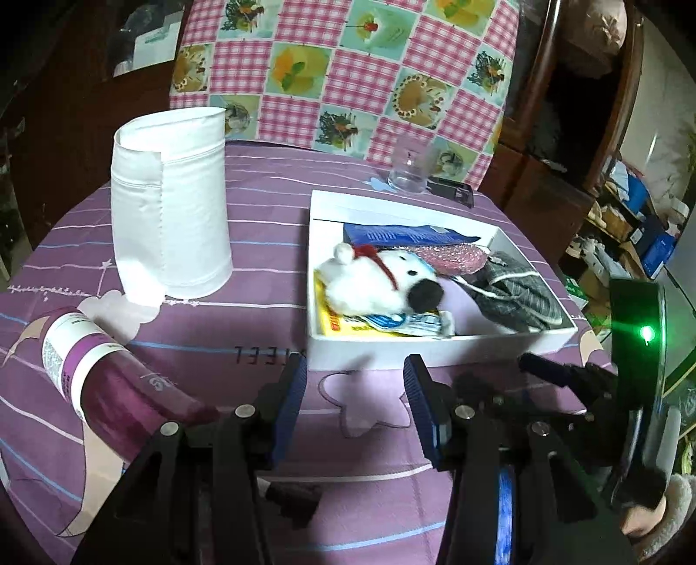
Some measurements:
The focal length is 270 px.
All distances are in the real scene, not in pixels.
The vector from the spot at (320, 198) to the spot at (445, 173) has a length of 41.9 centimeters.
The vector from the spot at (282, 310) to the spot at (207, 180) has a length of 11.2 centimeters.
The vector from the spot at (195, 309) to the spot at (397, 69) has a length of 51.3 centimeters.
